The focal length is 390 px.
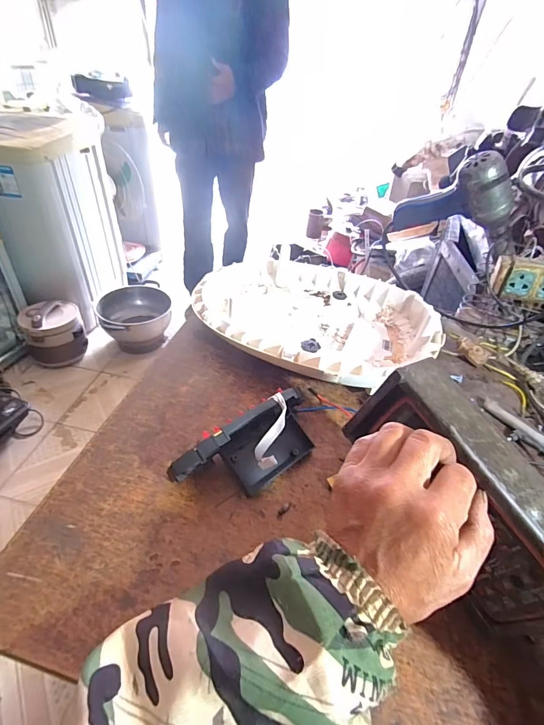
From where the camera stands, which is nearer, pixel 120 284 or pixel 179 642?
pixel 179 642

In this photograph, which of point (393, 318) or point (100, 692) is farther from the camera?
point (393, 318)

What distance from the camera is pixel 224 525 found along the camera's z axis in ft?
1.169

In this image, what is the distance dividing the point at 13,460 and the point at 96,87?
77.28 inches

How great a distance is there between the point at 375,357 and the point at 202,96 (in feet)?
5.523

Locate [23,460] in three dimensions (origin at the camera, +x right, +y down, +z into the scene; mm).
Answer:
(-847, 335, 1315)

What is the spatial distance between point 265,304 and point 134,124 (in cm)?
203.6

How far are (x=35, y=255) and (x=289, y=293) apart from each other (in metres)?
1.393

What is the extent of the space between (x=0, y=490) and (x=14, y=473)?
66 millimetres

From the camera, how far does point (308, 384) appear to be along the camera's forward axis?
50.9cm

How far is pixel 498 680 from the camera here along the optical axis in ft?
0.956

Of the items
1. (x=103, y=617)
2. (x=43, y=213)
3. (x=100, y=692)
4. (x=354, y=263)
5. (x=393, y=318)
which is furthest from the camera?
(x=354, y=263)

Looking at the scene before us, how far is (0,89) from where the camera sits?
6.827ft

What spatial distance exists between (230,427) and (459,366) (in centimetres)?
39.2

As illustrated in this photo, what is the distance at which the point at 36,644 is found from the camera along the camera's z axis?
27.5cm

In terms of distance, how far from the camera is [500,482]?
273 millimetres

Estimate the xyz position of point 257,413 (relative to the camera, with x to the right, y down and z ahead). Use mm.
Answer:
(-14, 50, 375)

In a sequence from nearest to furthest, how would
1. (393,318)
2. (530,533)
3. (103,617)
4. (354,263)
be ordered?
(530,533), (103,617), (393,318), (354,263)

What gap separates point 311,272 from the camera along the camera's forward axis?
667 mm

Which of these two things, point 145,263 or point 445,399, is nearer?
point 445,399

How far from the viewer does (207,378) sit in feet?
1.629

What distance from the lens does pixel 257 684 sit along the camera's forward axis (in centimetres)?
20.5

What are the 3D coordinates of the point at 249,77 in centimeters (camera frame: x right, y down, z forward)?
(-9.6, -119.8, 161.9)
